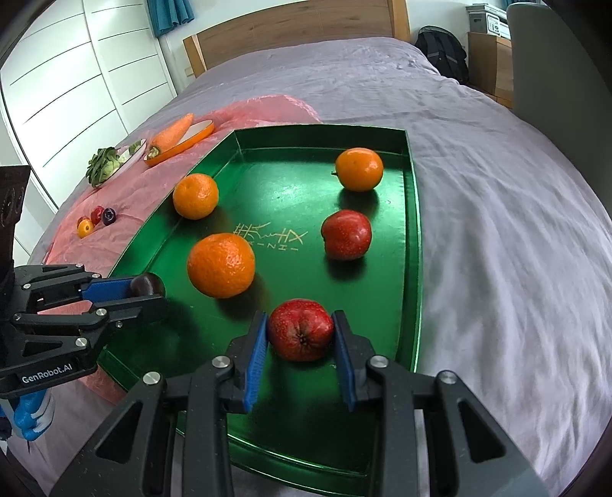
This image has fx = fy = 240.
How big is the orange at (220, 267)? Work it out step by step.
Real span ≈ 3.9 cm
Edge pixels: (220, 233), (220, 298)
Span in pixels = 298 - 233 = 65 px
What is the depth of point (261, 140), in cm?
27.5
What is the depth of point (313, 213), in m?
0.19
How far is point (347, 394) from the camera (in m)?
0.07
